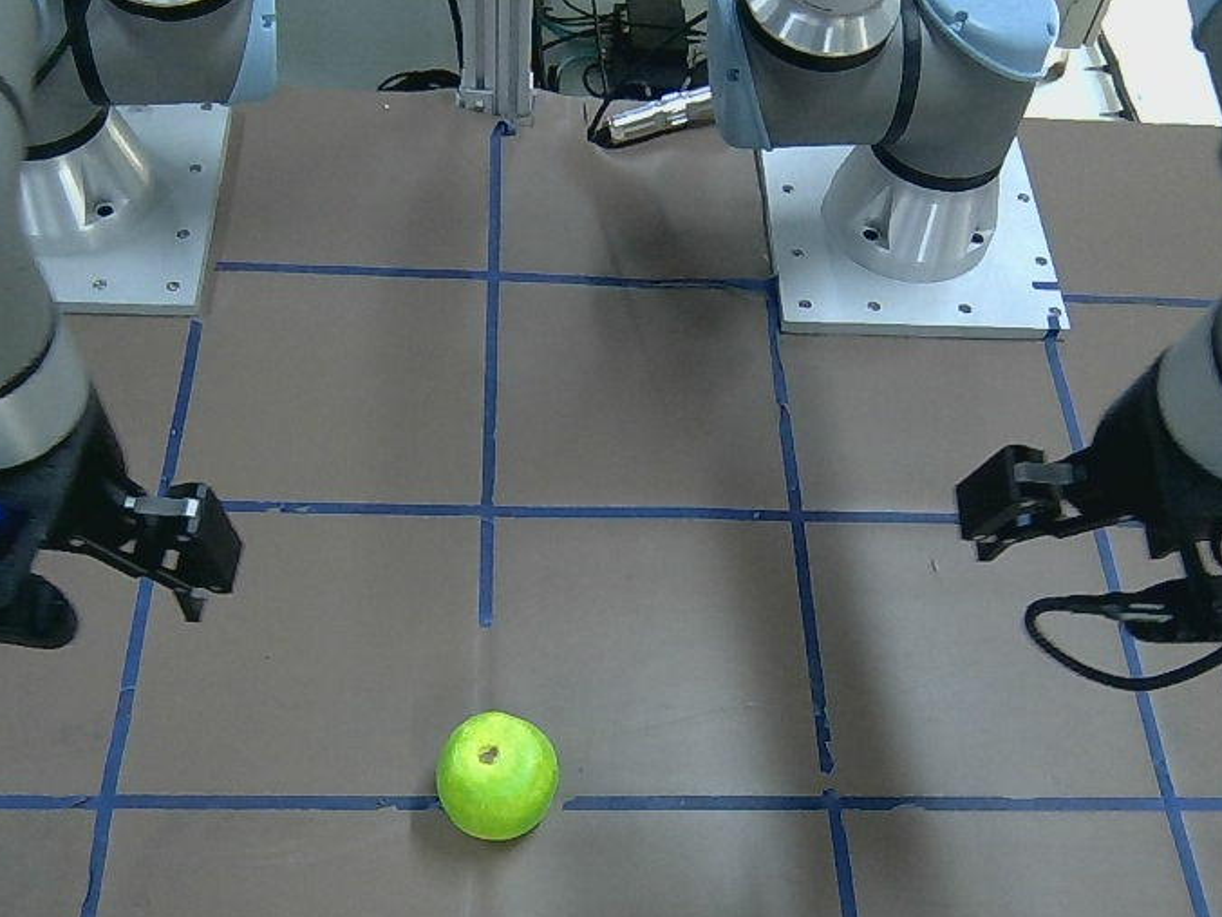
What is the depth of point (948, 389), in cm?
105.0
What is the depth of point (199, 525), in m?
0.57
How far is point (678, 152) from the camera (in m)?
1.17
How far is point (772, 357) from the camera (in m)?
1.06
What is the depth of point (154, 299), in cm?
104.6
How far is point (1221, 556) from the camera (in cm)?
49.7
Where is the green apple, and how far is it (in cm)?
(498, 775), 79.1 cm
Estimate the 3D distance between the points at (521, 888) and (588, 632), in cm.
19.8
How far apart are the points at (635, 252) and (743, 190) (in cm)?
13.5
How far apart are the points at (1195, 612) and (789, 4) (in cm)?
58.2
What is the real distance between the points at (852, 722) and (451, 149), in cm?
65.1
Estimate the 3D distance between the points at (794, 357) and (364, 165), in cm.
43.4
